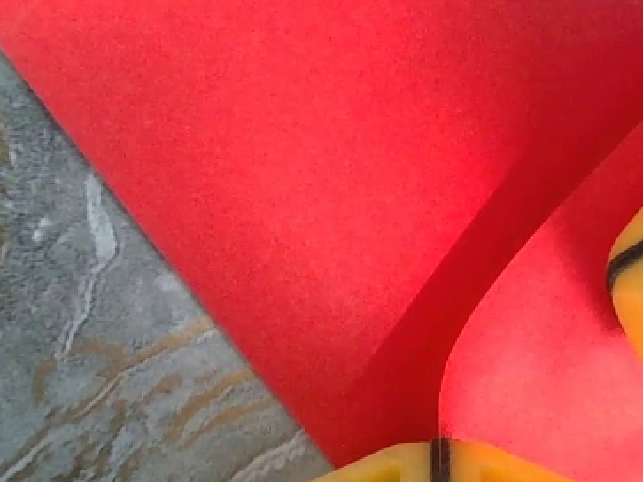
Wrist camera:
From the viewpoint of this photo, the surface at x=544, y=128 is 0.098 m away.
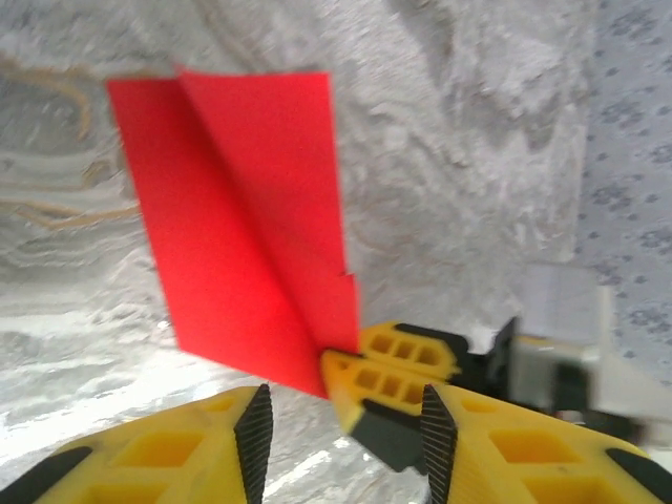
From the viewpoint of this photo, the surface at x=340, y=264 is 0.203 m away.
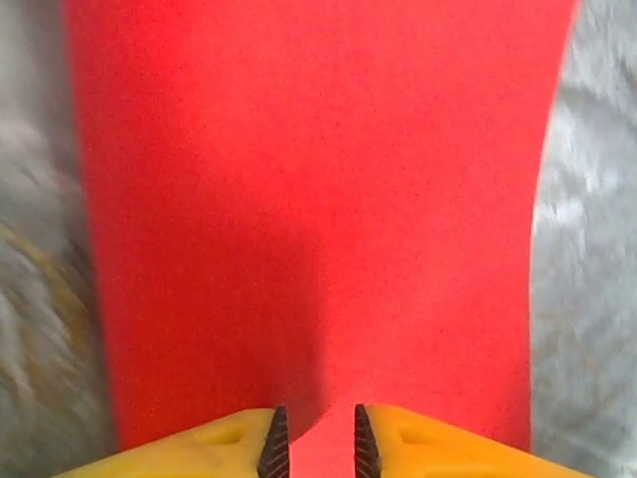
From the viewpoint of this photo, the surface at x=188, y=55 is 0.073 m away.
